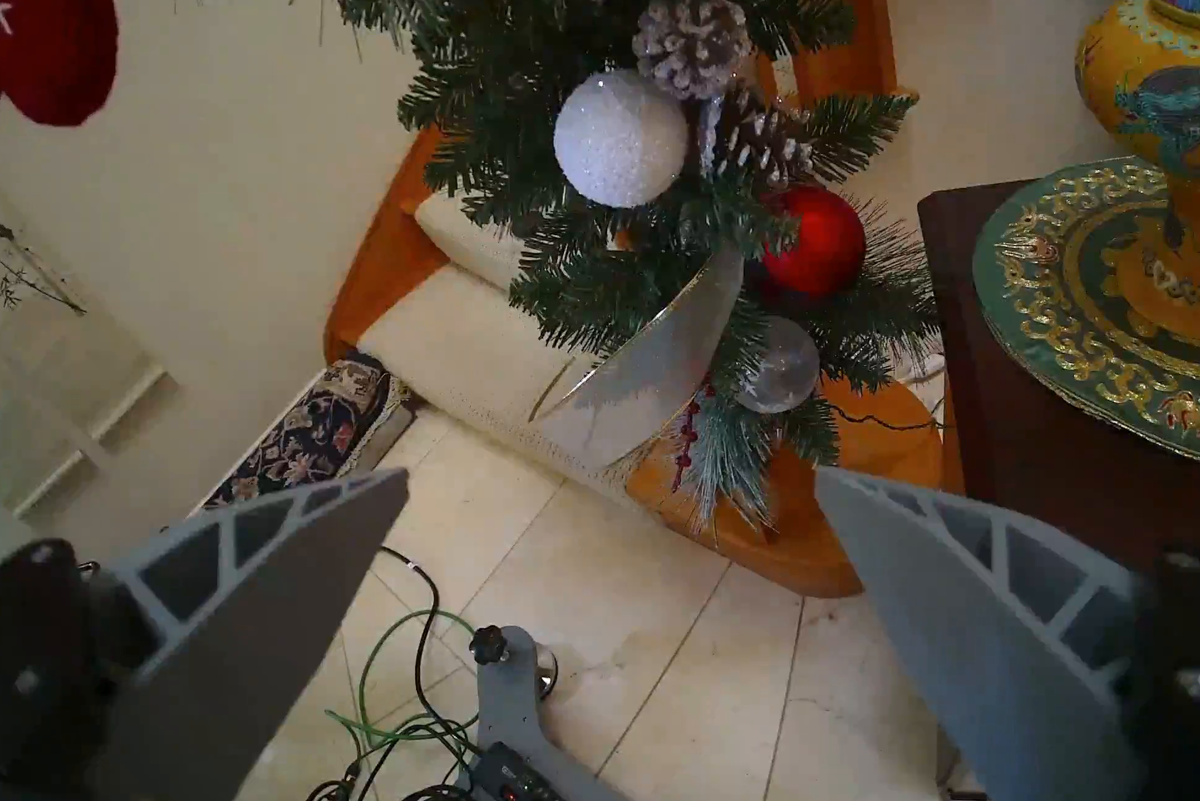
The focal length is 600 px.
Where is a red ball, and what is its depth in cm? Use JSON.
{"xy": [821, 263], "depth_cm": 36.0}
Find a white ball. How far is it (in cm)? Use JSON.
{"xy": [619, 127], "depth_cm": 27.8}
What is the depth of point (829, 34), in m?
0.324
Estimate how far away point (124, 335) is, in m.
1.252
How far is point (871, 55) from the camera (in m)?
0.786
